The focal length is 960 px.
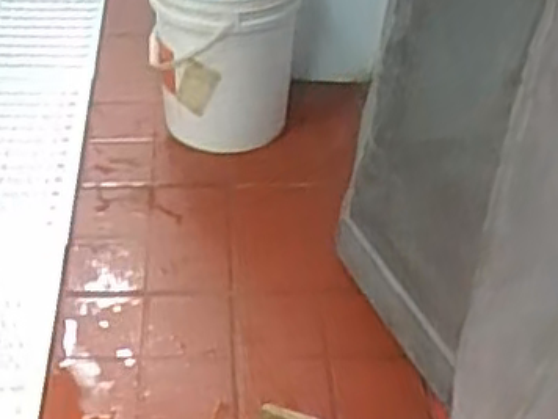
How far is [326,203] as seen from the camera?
176.2 cm

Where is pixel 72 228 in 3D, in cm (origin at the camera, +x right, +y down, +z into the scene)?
(-38.3, 3.5, 175.9)

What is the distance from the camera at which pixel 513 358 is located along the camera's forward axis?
0.897 metres

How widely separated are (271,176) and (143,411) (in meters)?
0.608

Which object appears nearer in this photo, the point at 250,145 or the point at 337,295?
the point at 337,295

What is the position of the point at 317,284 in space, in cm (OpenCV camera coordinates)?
(6.7, 13.2, 169.6)

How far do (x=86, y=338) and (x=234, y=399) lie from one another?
10.99 inches

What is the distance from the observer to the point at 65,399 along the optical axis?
1456 mm

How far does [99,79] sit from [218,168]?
338 mm

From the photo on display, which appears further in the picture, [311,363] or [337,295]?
[337,295]

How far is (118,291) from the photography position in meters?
1.632

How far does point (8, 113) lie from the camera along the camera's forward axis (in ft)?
6.459

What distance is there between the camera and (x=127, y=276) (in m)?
1.649

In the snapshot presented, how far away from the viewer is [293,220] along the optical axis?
1743 millimetres

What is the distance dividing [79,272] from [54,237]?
12.7 centimetres

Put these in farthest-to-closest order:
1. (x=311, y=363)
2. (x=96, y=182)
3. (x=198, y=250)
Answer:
(x=96, y=182) > (x=198, y=250) > (x=311, y=363)

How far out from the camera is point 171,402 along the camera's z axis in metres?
1.452

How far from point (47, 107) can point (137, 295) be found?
57.4 cm

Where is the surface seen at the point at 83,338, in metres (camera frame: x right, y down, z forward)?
(-0.318, 0.210, 1.551)

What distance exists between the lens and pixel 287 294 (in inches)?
66.32

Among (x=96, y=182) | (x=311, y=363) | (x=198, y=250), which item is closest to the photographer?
(x=311, y=363)

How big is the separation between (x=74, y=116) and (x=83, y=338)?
60.0 cm

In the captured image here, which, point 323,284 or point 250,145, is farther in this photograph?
point 250,145
